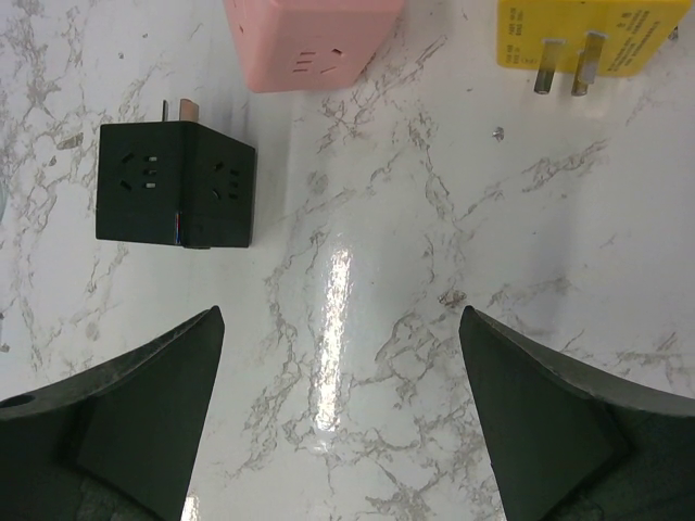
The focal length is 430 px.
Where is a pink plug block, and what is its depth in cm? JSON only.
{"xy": [295, 43], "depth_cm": 17.6}
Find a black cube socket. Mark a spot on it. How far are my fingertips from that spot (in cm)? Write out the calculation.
Where the fingertips would meet: at (339, 320), depth ≈ 14.9 cm
Black cube socket: at (177, 181), depth ≈ 19.5 cm
Forward = object depth - fingertip depth = 19.5 - 14.9 = 4.6 cm
Right of the fingertips ≈ -7.6 cm
Down from the fingertips ≈ -5.7 cm
Total distance = √(forward² + right² + down²) = √(4.6² + (-7.6)² + (-5.7)²) = 10.6 cm
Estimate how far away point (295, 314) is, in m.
0.242
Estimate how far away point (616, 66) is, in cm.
17.9
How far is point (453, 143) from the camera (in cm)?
21.3
